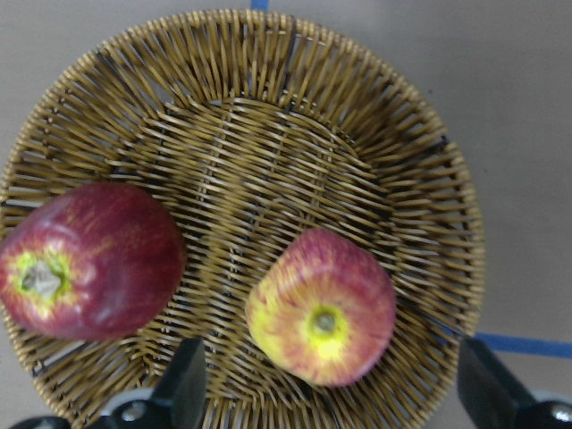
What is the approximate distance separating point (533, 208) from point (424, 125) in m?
0.100

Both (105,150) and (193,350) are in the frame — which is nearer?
(193,350)

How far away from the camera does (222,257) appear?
26.1 centimetres

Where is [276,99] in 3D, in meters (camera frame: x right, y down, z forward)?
(-0.010, -0.067, 0.245)

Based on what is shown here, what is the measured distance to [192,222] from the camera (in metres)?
0.258

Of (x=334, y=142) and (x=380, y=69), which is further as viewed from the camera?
(x=334, y=142)

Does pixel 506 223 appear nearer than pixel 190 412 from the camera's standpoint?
No

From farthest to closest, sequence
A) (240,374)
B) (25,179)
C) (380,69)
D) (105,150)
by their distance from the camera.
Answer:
(240,374) → (105,150) → (25,179) → (380,69)

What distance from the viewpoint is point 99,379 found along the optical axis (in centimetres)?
24.8

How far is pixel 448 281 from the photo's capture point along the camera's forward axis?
230 mm

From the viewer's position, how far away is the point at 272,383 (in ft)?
0.871

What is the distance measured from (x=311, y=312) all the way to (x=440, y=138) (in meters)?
0.106

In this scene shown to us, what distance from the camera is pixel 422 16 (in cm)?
24.3

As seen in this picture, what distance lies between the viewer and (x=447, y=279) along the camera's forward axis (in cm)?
23.0

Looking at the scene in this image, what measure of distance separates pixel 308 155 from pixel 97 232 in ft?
0.407

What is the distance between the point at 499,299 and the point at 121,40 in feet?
0.859

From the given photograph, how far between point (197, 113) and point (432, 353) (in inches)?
7.66

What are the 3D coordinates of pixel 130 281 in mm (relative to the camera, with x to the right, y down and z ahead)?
(-73, 30, 186)

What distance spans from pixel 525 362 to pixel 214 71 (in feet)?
0.856

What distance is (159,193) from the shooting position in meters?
0.257

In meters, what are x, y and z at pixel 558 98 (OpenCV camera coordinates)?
(0.155, -0.068, 0.244)

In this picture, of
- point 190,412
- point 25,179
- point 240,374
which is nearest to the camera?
point 190,412

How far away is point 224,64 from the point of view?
0.750 ft
